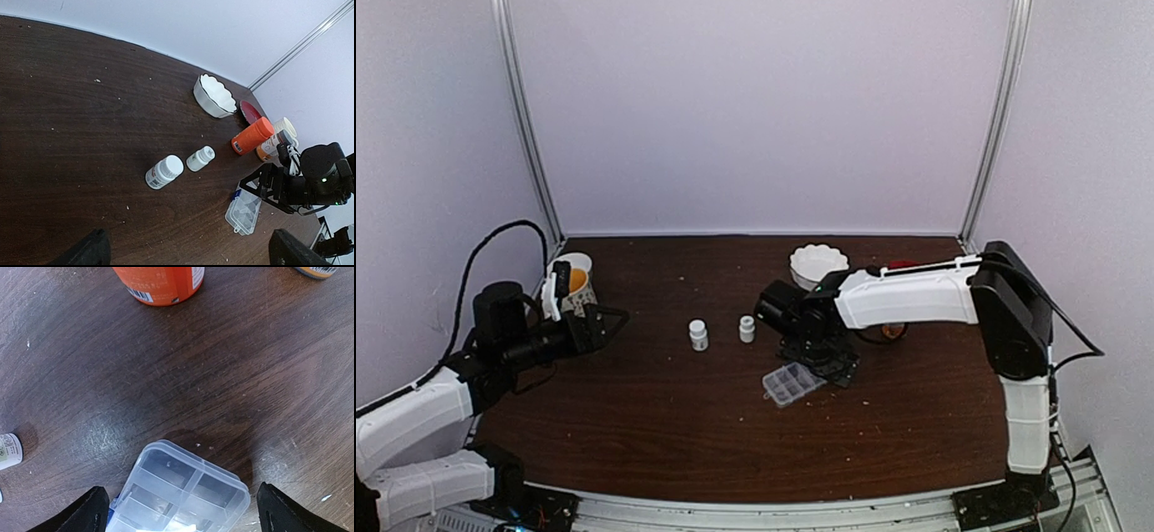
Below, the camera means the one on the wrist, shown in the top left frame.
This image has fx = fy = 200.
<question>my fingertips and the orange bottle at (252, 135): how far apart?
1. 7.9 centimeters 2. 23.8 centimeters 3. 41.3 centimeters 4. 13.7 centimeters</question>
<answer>3</answer>
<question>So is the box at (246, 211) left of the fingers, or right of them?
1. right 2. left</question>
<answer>1</answer>
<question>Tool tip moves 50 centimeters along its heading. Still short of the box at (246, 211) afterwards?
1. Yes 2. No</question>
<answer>2</answer>
